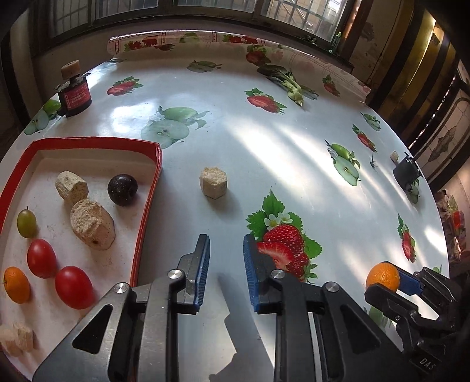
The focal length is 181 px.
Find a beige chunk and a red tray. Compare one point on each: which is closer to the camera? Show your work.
Beige chunk: pixel (213, 182), depth ≈ 15.4 cm
Red tray: pixel (146, 203), depth ≈ 12.0 cm
Depths: 12.0 < 15.4
Answer: red tray
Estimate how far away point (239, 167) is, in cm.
19.2
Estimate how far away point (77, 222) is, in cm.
10.0
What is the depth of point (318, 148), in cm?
24.5
